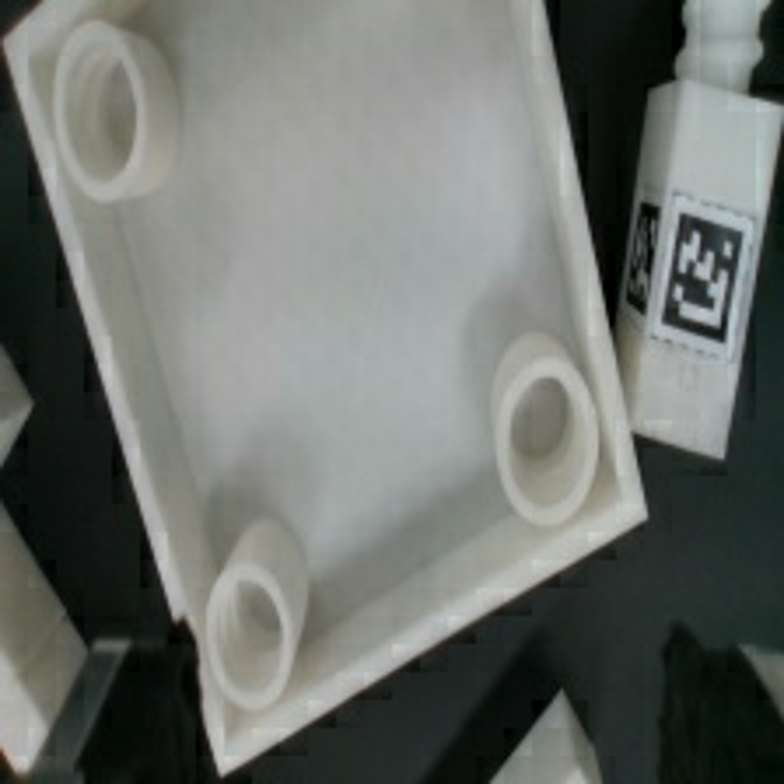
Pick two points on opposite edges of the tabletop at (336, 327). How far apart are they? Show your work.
Real size ≈ 17.0 cm
Edges: (106, 396), (592, 252)
Size in pixels = √((592 − 106)² + (396 − 252)²) = 507 px
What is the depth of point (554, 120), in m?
0.17
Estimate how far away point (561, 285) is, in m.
0.20
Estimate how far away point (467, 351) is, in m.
0.21
